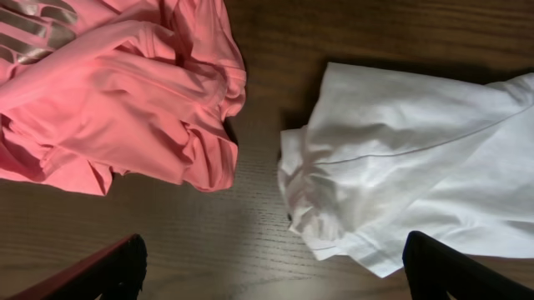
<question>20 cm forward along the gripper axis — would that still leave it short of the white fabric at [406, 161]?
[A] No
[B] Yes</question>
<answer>A</answer>
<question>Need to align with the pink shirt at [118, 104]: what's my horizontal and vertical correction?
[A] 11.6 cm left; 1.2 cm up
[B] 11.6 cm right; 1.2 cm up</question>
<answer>A</answer>
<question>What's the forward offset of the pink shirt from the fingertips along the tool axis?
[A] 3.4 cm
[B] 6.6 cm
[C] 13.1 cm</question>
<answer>C</answer>
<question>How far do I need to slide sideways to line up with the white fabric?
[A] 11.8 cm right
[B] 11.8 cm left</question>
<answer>A</answer>
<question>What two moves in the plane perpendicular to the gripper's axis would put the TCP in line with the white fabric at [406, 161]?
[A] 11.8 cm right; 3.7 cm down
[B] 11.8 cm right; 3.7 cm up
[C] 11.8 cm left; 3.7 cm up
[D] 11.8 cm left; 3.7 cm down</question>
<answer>A</answer>
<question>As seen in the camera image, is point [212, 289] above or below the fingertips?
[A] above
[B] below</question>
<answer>B</answer>
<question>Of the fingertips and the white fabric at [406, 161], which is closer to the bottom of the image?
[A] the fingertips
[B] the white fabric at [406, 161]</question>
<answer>A</answer>
